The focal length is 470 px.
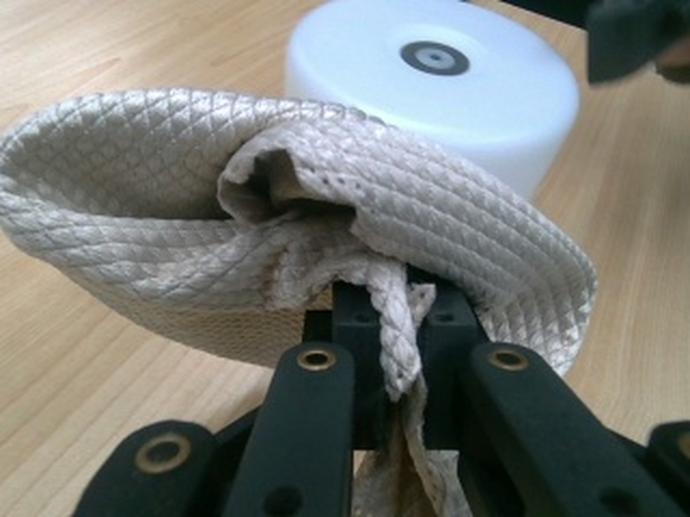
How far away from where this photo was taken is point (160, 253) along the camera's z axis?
0.279 feet

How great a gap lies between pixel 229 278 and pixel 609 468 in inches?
2.46

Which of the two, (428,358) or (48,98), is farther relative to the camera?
(48,98)

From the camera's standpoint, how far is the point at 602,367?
0.213 meters

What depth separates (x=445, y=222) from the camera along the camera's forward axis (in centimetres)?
7.8

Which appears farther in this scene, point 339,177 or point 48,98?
point 48,98

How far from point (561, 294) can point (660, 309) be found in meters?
0.188

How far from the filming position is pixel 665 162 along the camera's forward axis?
0.324 meters

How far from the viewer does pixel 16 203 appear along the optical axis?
7.8 centimetres

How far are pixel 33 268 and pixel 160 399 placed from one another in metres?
0.089

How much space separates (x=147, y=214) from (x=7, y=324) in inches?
5.79

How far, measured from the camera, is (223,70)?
32.3 cm

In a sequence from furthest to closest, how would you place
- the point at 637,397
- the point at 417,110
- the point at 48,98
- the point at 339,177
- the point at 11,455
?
the point at 48,98 → the point at 637,397 → the point at 11,455 → the point at 417,110 → the point at 339,177

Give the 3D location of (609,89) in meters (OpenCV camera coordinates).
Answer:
(0.214, -0.138, 0.381)

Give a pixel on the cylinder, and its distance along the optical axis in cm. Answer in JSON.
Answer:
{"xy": [438, 82], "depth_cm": 11.9}

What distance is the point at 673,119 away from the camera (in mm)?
363

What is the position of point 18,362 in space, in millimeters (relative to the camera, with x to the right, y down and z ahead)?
(-127, 41, 178)

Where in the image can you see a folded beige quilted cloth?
(290, 203)

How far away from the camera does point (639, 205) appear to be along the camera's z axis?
29.0 cm
